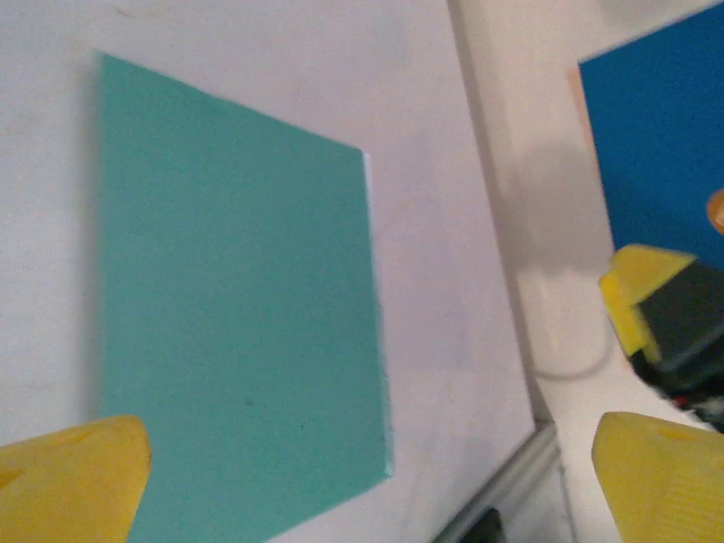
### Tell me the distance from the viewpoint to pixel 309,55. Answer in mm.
401

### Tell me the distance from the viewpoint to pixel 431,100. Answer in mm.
540

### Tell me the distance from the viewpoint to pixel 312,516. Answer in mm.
335

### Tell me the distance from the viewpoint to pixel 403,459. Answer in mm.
417

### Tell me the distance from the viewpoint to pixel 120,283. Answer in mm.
260

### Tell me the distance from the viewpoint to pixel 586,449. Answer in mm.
653

